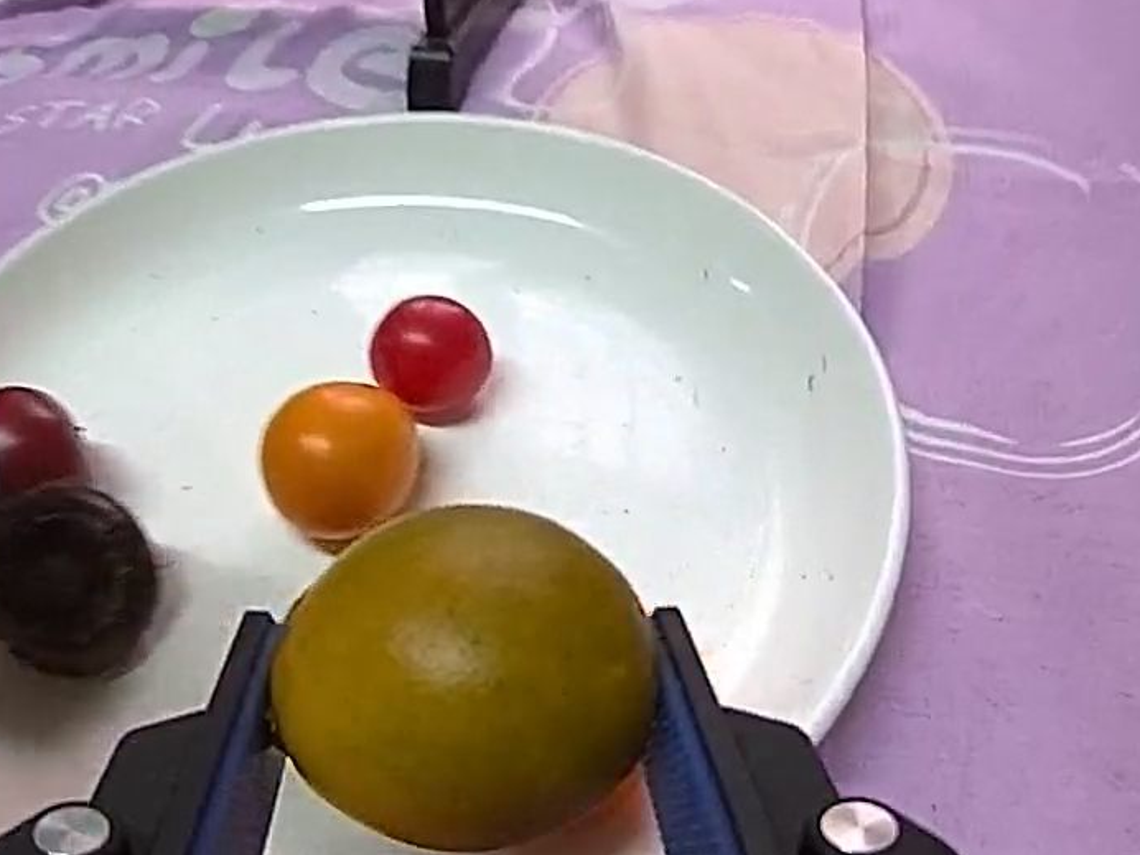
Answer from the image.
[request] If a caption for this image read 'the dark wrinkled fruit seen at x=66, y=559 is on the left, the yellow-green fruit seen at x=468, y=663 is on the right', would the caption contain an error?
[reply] no
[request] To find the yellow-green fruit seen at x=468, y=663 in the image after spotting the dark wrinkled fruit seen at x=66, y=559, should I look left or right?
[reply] right
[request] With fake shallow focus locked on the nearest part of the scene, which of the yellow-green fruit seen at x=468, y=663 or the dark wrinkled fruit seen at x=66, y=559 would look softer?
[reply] the dark wrinkled fruit
